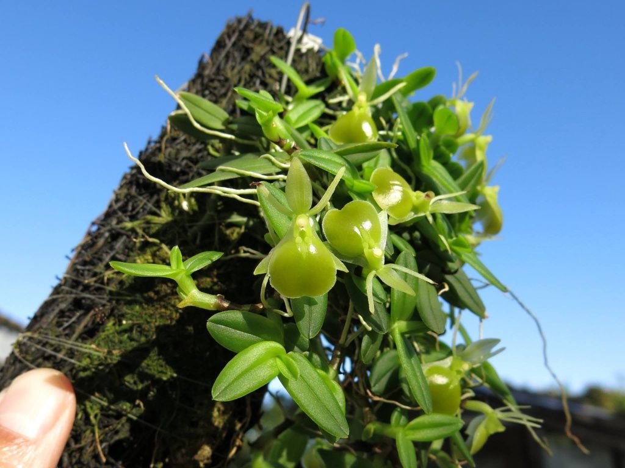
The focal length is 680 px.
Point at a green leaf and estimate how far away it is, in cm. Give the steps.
Location: (235, 164)
Edge pixels: (180, 186), (270, 161)
Size in pixels = sqrt((270 - 180)**2 + (186 - 161)**2) = 93 px
Actual size ~ 2.1 cm
Distance = focal length * actual size / size in pixels = 680 * 2.1 / 93 = 15.4 cm
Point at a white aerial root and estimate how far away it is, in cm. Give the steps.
Location: (195, 189)
Edge pixels: (127, 155), (260, 204)
Size in pixels = sqrt((260 - 127)**2 + (204 - 155)**2) = 142 px
Actual size ~ 3.1 cm
Distance = focal length * actual size / size in pixels = 680 * 3.1 / 142 = 14.8 cm
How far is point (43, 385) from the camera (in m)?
0.161
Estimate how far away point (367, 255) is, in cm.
13.2
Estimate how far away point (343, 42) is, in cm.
20.3
